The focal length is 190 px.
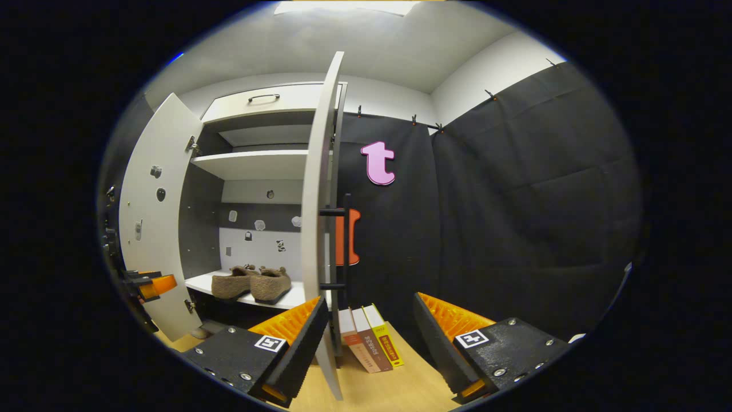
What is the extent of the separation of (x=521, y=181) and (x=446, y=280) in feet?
2.11

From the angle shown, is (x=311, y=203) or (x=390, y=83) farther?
(x=390, y=83)

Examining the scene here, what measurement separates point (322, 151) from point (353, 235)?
68.1 centimetres

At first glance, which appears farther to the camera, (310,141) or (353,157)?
(353,157)

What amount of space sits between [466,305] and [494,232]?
1.347ft

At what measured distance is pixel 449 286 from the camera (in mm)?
778

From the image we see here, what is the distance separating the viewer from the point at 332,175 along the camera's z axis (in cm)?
40.9

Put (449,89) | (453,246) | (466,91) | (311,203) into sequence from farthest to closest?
(449,89) → (466,91) → (453,246) → (311,203)

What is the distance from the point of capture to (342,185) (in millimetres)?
869

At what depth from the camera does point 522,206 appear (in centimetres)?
49.4

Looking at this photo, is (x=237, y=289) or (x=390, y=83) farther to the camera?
(x=390, y=83)

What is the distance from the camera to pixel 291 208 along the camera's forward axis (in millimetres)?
673

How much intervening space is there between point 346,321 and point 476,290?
576 millimetres

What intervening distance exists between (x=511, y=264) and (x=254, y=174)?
1.06 meters

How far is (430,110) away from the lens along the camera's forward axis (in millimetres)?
1526

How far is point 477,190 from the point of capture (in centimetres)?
71.4

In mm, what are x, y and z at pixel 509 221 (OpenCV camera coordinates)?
(554, 48, 549)

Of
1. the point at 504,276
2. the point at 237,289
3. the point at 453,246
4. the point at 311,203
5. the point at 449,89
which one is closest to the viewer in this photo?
the point at 311,203

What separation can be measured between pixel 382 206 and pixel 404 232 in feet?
0.58

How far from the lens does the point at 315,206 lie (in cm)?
17.1

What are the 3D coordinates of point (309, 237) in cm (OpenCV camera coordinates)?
(-5.4, 2.9, 16.5)

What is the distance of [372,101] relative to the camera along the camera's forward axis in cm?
140.5

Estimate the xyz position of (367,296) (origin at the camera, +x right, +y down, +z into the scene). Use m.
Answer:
(0.002, 0.477, 0.802)
